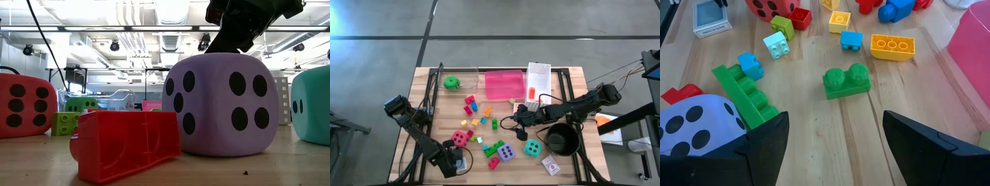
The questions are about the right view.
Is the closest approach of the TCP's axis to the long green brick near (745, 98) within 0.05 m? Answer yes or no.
no
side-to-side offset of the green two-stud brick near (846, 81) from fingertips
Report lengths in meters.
right by 0.019 m
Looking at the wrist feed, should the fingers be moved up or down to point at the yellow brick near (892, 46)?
up
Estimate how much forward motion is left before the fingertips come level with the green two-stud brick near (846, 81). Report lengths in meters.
0.121 m
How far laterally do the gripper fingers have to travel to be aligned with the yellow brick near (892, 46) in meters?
right by 0.093 m
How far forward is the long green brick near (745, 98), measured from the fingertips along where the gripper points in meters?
0.107 m
